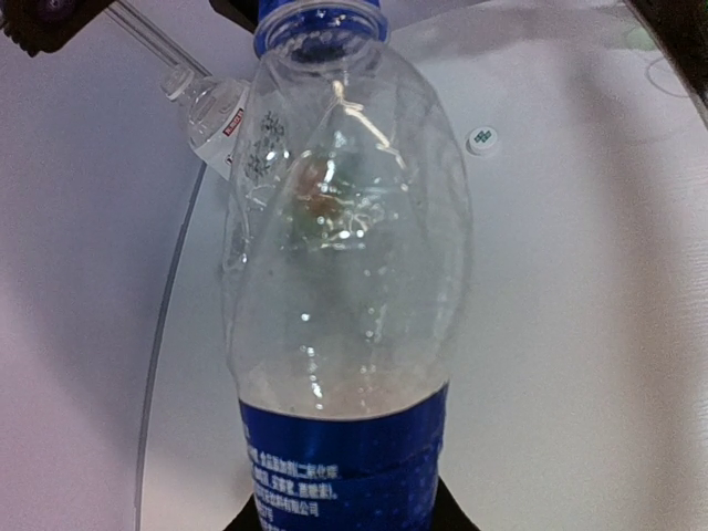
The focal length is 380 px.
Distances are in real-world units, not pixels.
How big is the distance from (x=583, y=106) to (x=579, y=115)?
1.4 centimetres

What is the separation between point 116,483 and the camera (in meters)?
0.416

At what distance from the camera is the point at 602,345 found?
0.231 meters

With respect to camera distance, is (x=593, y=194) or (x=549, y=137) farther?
(x=549, y=137)

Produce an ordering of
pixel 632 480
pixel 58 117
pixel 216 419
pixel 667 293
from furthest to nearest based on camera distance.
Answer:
pixel 58 117 > pixel 216 419 > pixel 667 293 > pixel 632 480

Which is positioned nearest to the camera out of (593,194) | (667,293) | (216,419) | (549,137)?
(667,293)

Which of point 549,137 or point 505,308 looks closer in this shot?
point 505,308

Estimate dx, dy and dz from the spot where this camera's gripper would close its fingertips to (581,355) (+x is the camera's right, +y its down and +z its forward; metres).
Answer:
(0.170, 0.019, 0.145)

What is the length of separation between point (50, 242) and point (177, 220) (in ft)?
0.778

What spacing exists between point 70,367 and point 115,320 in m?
0.104

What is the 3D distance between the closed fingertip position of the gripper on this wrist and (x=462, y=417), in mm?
206

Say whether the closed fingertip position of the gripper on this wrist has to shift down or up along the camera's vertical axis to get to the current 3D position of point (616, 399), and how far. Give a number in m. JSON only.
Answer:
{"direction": "down", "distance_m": 0.048}

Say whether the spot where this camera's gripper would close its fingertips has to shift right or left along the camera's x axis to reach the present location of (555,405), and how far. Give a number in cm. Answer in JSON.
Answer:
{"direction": "right", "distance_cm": 15.0}

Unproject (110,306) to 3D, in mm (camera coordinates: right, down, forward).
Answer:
(-360, 71, 480)

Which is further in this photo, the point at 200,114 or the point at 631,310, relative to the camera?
the point at 200,114

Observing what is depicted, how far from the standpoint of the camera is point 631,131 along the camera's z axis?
0.888ft

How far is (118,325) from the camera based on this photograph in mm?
488

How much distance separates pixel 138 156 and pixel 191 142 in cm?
35.5

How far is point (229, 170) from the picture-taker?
30.7cm

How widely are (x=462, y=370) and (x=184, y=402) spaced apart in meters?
0.353

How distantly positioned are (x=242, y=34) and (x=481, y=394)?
68.1cm

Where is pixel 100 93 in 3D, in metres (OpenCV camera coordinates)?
(-0.415, -0.274, 0.485)

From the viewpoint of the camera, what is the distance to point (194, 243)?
549mm

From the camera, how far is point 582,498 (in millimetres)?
195

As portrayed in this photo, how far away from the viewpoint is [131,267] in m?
0.522

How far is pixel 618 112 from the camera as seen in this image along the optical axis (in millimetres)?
282

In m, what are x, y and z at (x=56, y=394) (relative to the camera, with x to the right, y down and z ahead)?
(-0.400, 0.184, 0.381)
